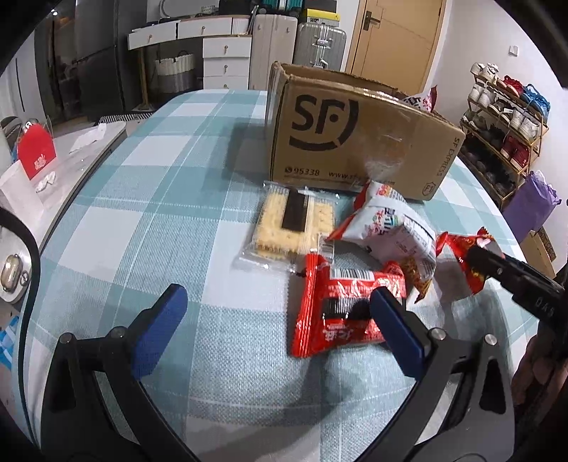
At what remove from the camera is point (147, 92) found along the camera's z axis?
5.467ft

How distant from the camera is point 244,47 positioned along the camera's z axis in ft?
4.423

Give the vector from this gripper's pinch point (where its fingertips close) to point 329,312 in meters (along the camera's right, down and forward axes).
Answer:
(0.034, 0.024, 0.005)

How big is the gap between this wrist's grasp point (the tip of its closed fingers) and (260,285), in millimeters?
46

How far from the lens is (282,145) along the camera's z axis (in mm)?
206

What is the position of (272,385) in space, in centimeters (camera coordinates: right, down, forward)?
(-0.4, 11.0, 12.0)

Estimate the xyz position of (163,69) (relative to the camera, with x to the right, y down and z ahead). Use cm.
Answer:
(-102.9, -137.9, 139.6)

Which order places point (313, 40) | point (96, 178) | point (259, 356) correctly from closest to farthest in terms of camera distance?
point (259, 356) < point (96, 178) < point (313, 40)

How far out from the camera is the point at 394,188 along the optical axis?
0.250 metres

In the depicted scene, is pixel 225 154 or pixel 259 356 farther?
pixel 225 154

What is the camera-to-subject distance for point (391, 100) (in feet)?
0.555

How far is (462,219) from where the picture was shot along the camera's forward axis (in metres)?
0.273

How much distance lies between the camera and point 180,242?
18.7cm

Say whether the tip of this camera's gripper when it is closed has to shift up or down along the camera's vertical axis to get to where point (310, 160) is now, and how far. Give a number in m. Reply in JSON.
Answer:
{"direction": "up", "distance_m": 0.101}

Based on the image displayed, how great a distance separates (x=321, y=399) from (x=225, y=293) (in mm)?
110

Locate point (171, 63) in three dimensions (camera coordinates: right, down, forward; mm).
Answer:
(-939, -1403, 1364)

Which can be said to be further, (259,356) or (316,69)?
(316,69)

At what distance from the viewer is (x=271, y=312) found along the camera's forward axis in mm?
157

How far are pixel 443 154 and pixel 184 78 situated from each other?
2119 millimetres

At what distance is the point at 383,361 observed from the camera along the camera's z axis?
0.134m

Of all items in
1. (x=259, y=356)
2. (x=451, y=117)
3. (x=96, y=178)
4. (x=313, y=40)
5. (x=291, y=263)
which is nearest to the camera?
(x=259, y=356)

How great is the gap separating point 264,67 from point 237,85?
286mm

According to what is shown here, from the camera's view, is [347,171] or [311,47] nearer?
[347,171]

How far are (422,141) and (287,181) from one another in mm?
168

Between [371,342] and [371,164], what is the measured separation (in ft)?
0.594

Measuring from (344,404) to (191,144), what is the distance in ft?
1.191

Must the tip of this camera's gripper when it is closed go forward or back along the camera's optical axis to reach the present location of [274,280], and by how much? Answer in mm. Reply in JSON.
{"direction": "forward", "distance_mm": 45}
